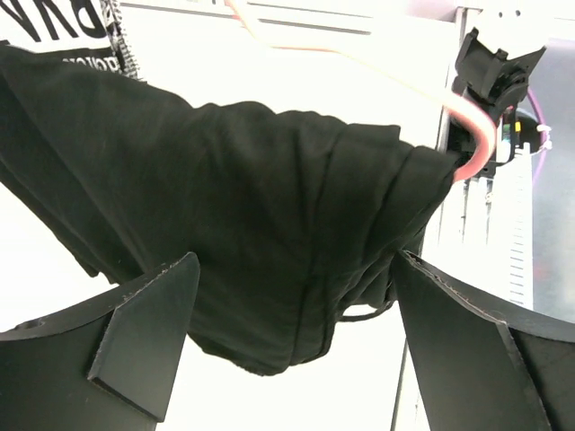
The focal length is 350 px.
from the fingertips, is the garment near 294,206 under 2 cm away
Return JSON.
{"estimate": false}
